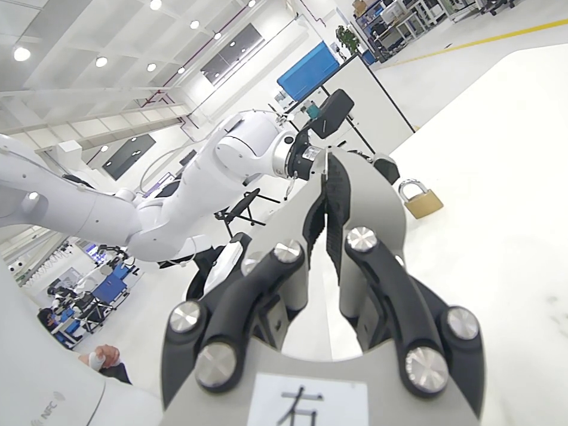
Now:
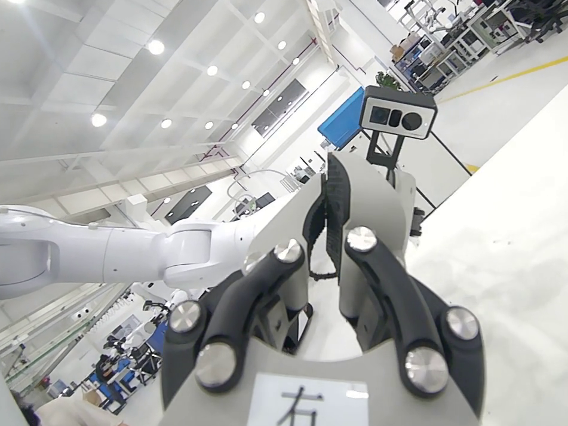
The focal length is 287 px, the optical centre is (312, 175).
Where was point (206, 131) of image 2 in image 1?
[149, 74]
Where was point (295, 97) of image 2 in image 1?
[250, 44]
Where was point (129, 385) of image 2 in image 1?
[74, 334]
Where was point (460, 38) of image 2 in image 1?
[422, 0]
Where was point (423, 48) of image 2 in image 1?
[386, 5]
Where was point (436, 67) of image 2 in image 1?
[396, 28]
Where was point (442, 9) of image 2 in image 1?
out of view
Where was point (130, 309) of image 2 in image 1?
[69, 262]
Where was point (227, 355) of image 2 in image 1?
on the gripper
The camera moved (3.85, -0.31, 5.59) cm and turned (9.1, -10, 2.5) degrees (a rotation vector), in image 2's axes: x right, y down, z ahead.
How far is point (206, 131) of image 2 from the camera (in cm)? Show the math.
In image 1: (149, 74)
Lens distortion: too large to triangulate
Estimated depth ≈ 652.7 cm
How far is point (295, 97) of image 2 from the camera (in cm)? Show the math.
In image 1: (250, 44)
Lens distortion: small
With the camera's turn undone = (250, 44) rotated by (-9.1, 10, -2.5) degrees = (299, 100)
Disparity in x = 299 - 295 = 4 px, too small to triangulate
Estimated depth ≈ 649.7 cm
